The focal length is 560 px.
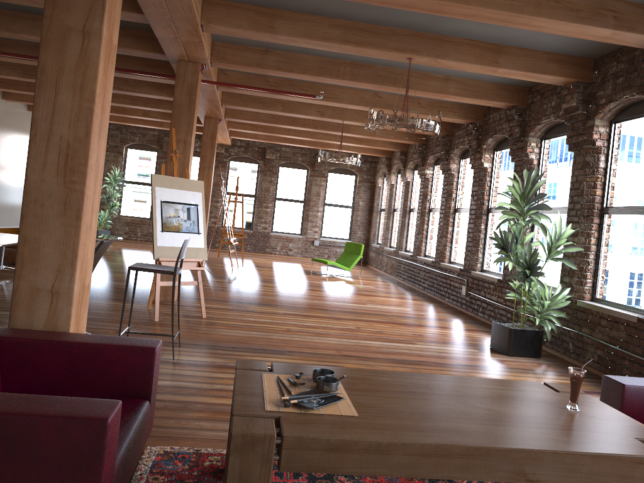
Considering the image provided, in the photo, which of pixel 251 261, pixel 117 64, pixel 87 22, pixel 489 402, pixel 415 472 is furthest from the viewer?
pixel 251 261

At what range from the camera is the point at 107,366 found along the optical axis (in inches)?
101

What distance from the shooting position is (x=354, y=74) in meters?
7.39

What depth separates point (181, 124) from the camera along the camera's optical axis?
7104 mm

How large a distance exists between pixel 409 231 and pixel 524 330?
23.8 ft

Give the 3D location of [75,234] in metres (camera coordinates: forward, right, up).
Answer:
(2.75, -1.22, -0.09)

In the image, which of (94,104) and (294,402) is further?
(94,104)

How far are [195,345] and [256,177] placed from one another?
38.7 feet

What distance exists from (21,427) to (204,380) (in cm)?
249

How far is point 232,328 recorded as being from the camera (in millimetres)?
5960

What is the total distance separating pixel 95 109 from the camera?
277 centimetres

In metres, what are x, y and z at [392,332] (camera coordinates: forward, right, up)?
(6.72, 0.85, -1.41)

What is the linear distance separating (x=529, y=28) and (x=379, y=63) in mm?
2711

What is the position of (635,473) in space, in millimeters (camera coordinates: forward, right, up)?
(2011, 1132, -930)

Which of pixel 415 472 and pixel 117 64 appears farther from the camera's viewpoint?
pixel 117 64

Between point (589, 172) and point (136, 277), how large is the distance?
16.2ft

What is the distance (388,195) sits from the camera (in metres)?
15.1

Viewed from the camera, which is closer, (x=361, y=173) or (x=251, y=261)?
(x=251, y=261)

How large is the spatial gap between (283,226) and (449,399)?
14358mm

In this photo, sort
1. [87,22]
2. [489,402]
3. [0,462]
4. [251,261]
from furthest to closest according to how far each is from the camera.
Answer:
1. [251,261]
2. [87,22]
3. [489,402]
4. [0,462]

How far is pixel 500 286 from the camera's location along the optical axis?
8.04m

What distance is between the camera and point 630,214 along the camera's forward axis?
18.7 ft

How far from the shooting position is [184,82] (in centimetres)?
710
